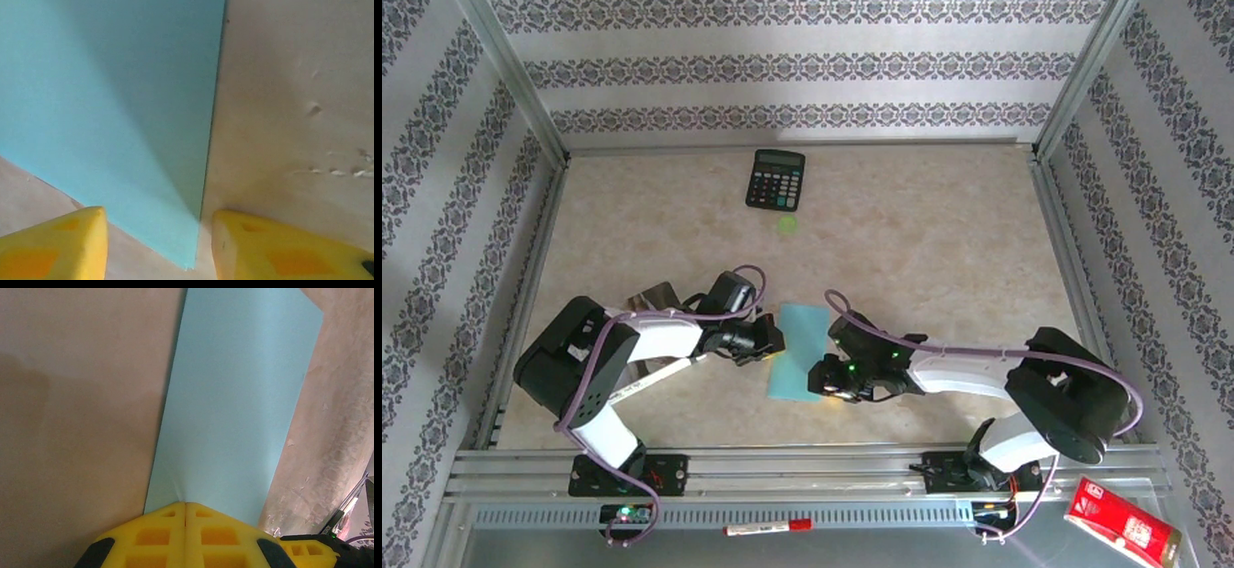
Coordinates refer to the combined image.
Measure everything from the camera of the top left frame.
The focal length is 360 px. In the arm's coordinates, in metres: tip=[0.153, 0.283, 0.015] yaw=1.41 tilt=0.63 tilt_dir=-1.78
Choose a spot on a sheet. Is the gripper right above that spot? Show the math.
Sheet: pixel (96, 29)
Going straight down, the gripper lands at: (178, 209)
Offset right in the picture ≈ -0.025 m
Offset up in the picture ≈ 0.047 m
Picture right, in the arm's axes = (cos(yaw), sin(yaw)) = (cos(1.41), sin(1.41)) = (0.160, 0.987)
Picture up, in the arm's axes = (-sin(yaw), cos(yaw)) = (-0.987, 0.160)
Move = offset right × picture right + offset up × picture up = -0.025 × (0.160, 0.987) + 0.047 × (-0.987, 0.160) = (-0.050, -0.017) m
Target = tip + move = (0.153, 0.283) + (-0.050, -0.017) = (0.103, 0.266) m
Length of the move = √((-0.050)² + (-0.017)²) = 0.053 m
Lined up (within 0.02 m)? 0.053 ≥ 0.02, so no
